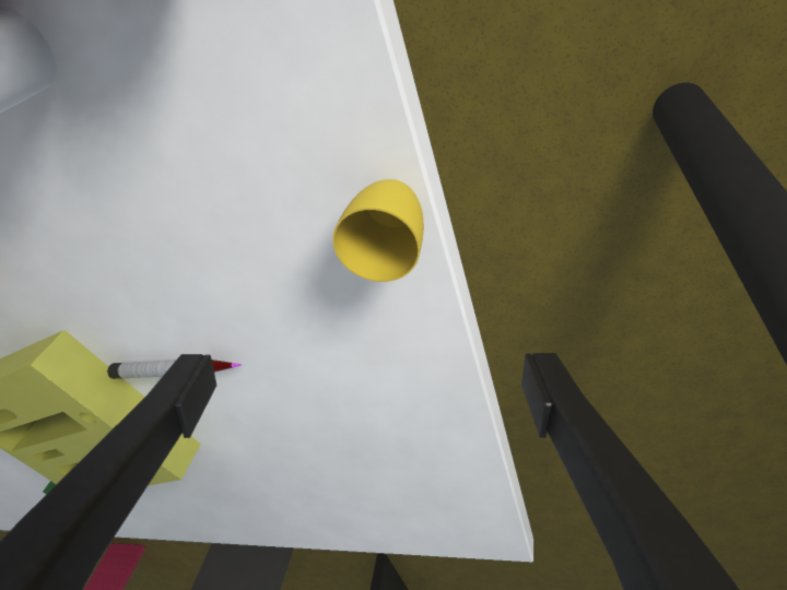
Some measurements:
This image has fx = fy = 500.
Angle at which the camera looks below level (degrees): 48
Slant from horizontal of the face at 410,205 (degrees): 85
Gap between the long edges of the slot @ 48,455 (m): 0.011
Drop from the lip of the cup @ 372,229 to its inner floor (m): 0.043
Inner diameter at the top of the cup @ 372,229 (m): 0.044
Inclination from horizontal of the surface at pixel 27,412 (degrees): 0
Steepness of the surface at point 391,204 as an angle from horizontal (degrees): 89
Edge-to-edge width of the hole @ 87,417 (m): 0.015
